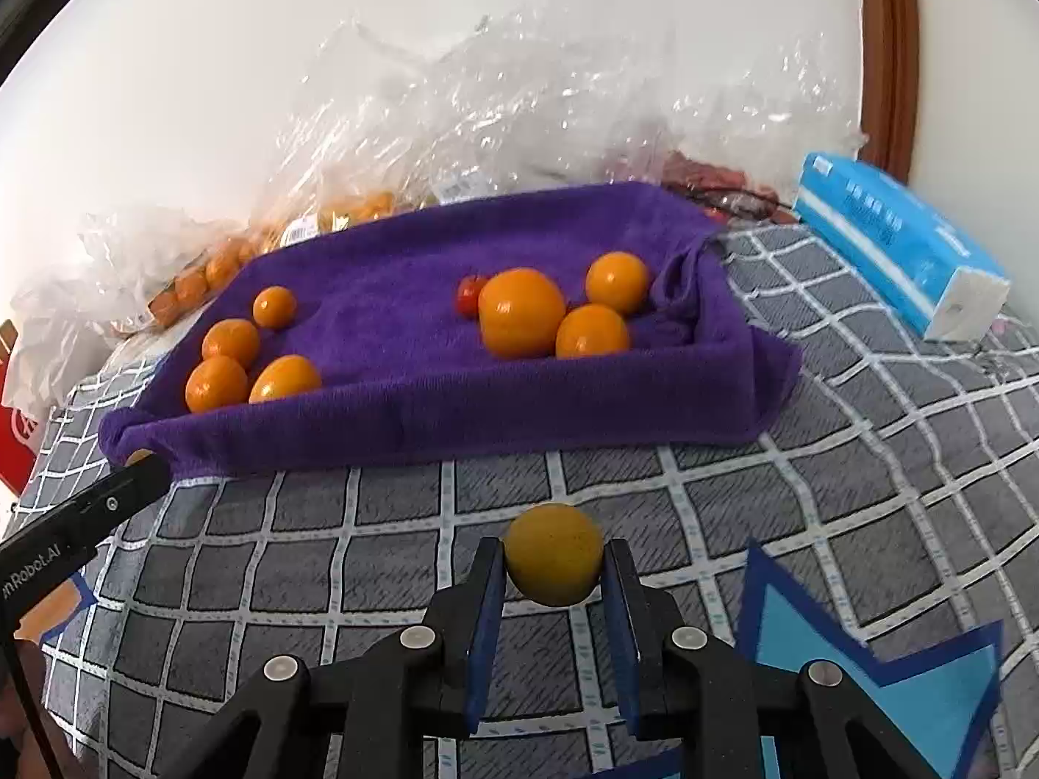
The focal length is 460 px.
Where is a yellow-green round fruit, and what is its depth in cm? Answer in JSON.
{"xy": [551, 545], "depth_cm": 10.7}
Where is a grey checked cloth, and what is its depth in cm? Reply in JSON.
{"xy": [939, 492], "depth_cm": 13.0}
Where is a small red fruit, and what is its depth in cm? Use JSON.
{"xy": [469, 283], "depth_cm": 22.9}
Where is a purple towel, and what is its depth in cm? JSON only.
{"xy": [412, 383], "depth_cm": 15.9}
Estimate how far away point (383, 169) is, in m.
0.34
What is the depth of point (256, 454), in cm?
17.4
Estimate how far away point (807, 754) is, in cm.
4.9
